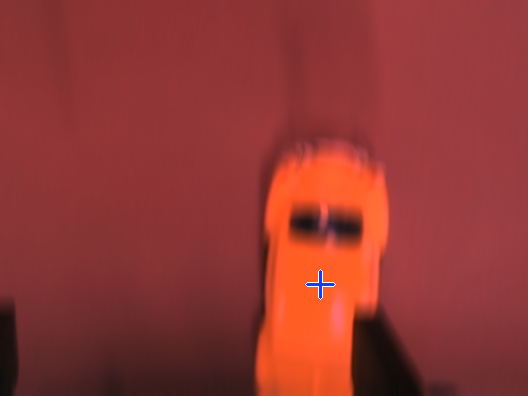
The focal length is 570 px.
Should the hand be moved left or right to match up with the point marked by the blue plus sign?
right

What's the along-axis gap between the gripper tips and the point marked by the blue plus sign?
about 4 cm

